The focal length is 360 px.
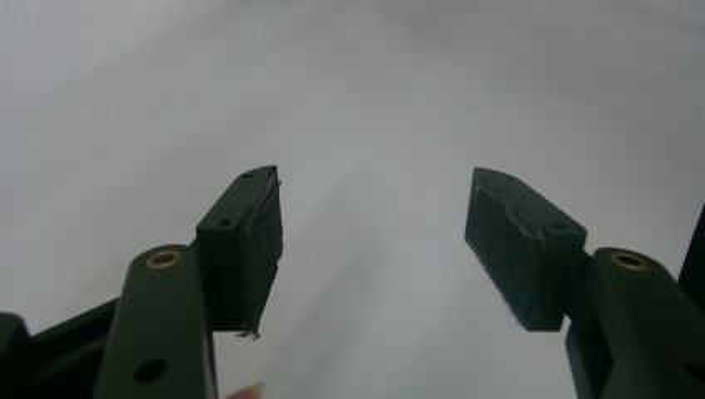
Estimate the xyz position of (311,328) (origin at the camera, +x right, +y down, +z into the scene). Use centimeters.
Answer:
(-1.7, 5.6, 15.5)

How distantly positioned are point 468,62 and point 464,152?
0.250ft

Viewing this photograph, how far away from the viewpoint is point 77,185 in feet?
0.551

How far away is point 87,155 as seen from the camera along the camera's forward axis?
0.176m

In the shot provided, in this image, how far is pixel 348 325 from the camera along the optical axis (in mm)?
157

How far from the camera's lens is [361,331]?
157mm

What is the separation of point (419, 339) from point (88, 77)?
22.0 cm

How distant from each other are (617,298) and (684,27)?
1.245ft

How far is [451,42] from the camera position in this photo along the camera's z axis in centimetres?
25.2

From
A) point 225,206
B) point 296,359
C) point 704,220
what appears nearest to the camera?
point 225,206

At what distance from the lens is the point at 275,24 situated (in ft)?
0.771

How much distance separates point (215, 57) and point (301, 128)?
0.072 m

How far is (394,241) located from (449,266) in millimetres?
29

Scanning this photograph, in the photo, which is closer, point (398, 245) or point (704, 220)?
point (398, 245)

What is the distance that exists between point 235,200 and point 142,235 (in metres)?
0.104

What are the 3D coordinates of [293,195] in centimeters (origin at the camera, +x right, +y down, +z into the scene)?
(-2.9, -0.2, 18.2)

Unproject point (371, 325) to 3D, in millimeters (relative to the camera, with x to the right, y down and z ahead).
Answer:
(9, 56, 159)

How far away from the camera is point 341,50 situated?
0.762ft

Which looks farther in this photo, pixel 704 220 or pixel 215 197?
pixel 704 220

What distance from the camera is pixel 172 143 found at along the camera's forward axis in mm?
185

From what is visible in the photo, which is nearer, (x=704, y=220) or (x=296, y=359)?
(x=296, y=359)

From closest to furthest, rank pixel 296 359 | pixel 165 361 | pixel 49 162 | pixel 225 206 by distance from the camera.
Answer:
pixel 165 361
pixel 225 206
pixel 296 359
pixel 49 162

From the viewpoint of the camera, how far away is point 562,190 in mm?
208
